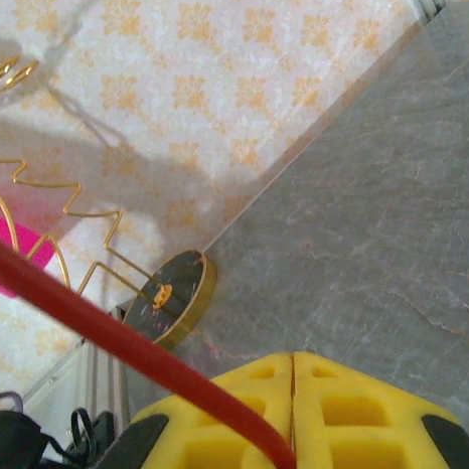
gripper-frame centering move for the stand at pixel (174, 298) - left: 15.0cm and down: 22.6cm
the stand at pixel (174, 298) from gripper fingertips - 42.9cm
